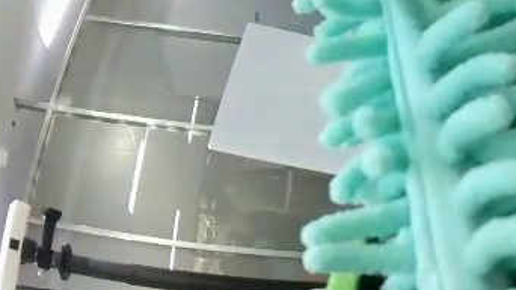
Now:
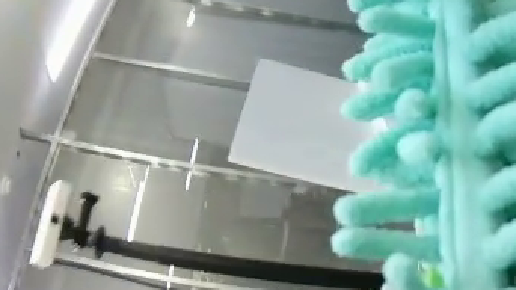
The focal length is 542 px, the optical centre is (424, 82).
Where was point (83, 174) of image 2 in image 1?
[81, 140]
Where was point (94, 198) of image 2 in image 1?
[61, 211]
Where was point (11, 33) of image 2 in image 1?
[1, 3]
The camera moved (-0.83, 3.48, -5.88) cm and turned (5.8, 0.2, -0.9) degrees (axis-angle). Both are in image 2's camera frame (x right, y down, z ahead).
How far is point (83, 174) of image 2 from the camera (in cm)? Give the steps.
Match in image 1: (81, 140)
Lens distortion: too large to triangulate
Estimated depth: about 238.7 cm
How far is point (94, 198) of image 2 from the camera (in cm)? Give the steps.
Match in image 1: (61, 211)
Lens distortion: too large to triangulate
Estimated depth: about 41.5 cm
